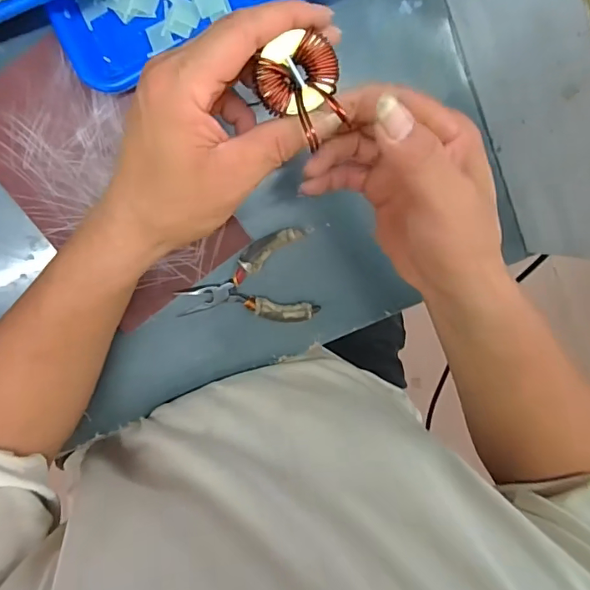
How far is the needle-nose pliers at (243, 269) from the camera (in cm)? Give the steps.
Edge pixels: (181, 313), (318, 312)
Real size across the view ≈ 11.9 cm
Size in the image = √((318 - 181)² + (313 - 312)²) = 137 px
Focal length ≈ 460 px
Distance from the camera = focal length · real size / size in the image = 460 · 11.9 / 137 = 40.0 cm
